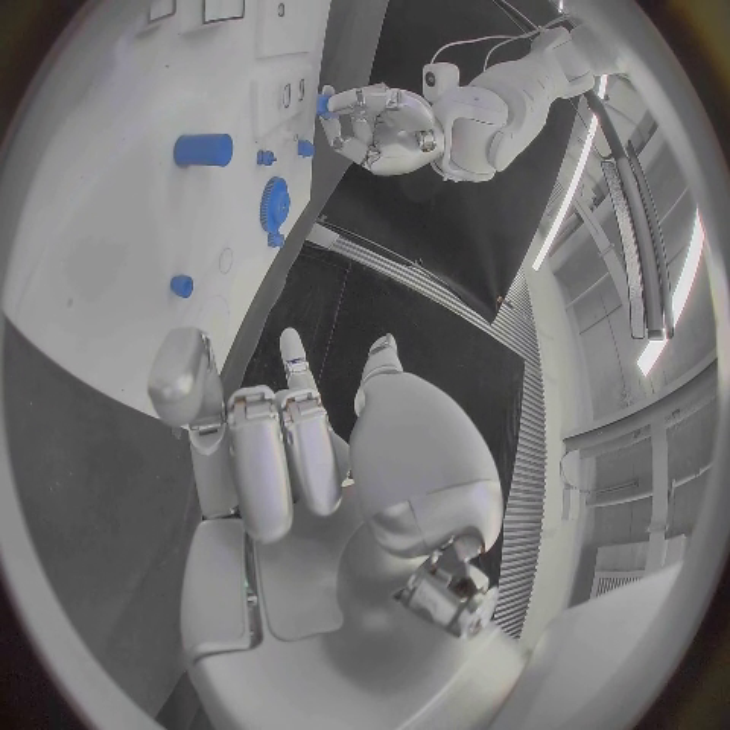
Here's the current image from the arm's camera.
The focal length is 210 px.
**Question:** From where this photo was taken, how far away is the surface at [501, 458]? Tell me briefly.
**Answer:** I'd estimate 84 cm.

**Question:** Which of these two is further from the camera: the surface at [365, 257], the surface at [326, 279]? Tell me briefly.
**Answer:** It's the surface at [365, 257].

**Question:** Tell me which of the surface at [467, 291] and the surface at [333, 312] sits nearer to the lens. Tell me briefly.
**Answer:** The surface at [333, 312] is closest.

**Question:** What is the true 3D distance from the surface at [365, 257] to the surface at [467, 291]? Tell me briefly.
**Answer:** Estimated: 62 cm.

**Question:** Based on this photo, what's the distance between the surface at [326, 279] and the surface at [501, 458]? Tell me briefly.
**Answer:** Roughly 109 cm.

**Question:** Depth reading at the surface at [315, 306]? Tell me briefly.
**Answer:** 83 cm from the camera.

**Question:** Quick check: how far is the surface at [315, 306] from the surface at [333, 312]? Tell me briefly.
**Answer:** Looks like 8 cm.

